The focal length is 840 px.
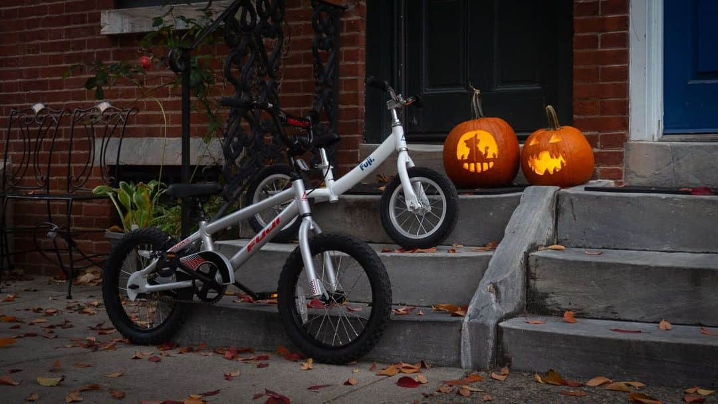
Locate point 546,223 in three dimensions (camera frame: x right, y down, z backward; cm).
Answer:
(97, 11, -434)

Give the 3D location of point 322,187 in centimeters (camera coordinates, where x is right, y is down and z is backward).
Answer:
(-22, -9, -513)

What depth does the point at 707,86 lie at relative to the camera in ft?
16.4

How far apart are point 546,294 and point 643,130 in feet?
5.11

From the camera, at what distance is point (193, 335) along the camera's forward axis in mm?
4391

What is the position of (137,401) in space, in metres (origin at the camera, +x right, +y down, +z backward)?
(-0.87, 0.79, -3.32)

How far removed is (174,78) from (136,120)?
0.49 m

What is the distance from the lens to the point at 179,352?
4.24m

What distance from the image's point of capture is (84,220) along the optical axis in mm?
7008

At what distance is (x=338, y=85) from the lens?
5.74 m

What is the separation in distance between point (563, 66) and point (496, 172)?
3.33 feet

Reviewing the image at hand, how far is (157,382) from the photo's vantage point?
3.61 meters

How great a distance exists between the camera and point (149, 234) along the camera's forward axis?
4445 mm

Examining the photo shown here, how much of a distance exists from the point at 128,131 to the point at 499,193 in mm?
3437

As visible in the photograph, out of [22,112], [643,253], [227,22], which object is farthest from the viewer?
[22,112]

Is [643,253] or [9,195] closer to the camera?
[643,253]

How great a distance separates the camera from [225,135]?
5012mm

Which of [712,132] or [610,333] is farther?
[712,132]

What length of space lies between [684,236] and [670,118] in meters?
1.12

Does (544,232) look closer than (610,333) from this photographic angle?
No

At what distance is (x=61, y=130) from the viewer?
712 centimetres

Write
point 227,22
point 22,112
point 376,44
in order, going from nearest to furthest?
point 227,22, point 376,44, point 22,112

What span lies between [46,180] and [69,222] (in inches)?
43.7
